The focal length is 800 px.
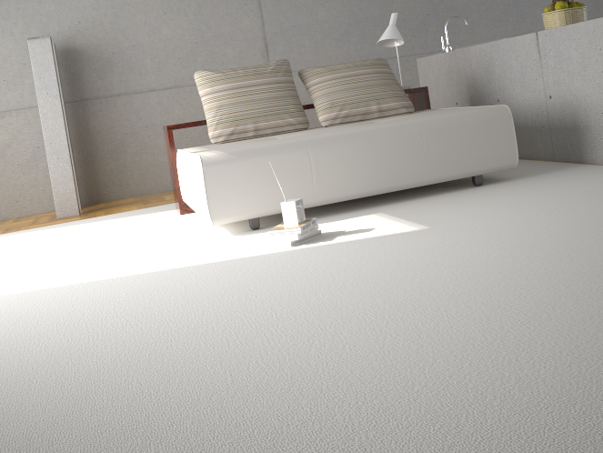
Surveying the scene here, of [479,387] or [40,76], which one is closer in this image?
[479,387]

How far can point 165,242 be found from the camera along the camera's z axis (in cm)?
520

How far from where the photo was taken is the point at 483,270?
10.3ft

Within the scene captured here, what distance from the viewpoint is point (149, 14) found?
28.0 feet

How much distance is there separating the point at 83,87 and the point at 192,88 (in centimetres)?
112

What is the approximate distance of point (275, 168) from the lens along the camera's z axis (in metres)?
5.00

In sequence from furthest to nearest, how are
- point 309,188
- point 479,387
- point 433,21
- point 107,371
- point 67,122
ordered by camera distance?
point 433,21 → point 67,122 → point 309,188 → point 107,371 → point 479,387

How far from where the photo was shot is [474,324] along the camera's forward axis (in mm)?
2510

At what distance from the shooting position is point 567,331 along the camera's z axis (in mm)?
2299

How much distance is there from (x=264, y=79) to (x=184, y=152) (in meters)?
0.99

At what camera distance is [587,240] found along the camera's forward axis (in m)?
3.35

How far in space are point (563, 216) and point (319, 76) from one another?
3057 mm

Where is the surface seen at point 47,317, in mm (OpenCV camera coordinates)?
(-1088, 381, 3626)

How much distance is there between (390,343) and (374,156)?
2793 mm

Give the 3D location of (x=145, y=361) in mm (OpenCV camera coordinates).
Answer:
(-504, 432, 2725)

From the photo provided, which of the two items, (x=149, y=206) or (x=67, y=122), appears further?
(x=67, y=122)

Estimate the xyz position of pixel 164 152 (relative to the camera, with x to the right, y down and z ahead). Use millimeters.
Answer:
(-1477, -804, 8762)

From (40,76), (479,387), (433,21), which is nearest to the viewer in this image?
(479,387)

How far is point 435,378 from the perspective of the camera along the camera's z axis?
2.13m

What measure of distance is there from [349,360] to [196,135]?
6703mm

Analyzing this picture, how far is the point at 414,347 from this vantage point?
7.84 ft

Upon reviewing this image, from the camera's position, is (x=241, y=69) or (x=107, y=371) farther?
(x=241, y=69)

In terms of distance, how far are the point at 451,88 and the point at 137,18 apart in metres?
3.44
